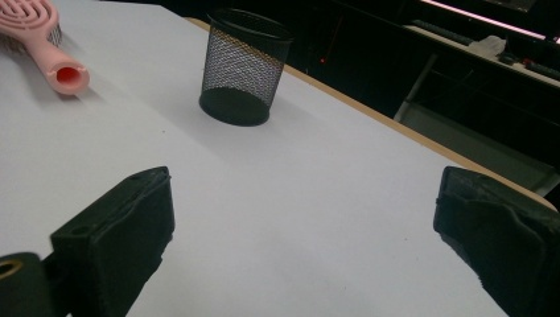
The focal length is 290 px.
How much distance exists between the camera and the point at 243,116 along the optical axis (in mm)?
308

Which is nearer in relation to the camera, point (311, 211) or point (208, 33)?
point (311, 211)

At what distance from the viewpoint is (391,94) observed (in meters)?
1.661

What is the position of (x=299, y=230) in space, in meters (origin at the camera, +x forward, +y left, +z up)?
(0.212, -0.015, -0.053)

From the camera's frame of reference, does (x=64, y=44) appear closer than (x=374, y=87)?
Yes

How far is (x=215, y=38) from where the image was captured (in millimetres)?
276

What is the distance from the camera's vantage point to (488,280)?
70mm

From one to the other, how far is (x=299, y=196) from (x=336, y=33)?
2.017m

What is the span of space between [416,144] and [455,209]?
0.362 m

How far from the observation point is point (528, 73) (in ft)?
3.546

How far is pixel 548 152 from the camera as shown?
143.4 centimetres

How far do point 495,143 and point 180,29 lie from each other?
1.622m

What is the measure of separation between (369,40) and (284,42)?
5.400 ft

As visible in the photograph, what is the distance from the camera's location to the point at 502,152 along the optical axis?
1.476 metres

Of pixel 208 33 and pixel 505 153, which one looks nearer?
pixel 208 33

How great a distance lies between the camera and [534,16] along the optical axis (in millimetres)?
1224

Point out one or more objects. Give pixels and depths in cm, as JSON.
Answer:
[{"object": "brush", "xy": [40, 33], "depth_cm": 29.4}]

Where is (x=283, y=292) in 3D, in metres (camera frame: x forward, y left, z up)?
(0.169, -0.002, -0.079)
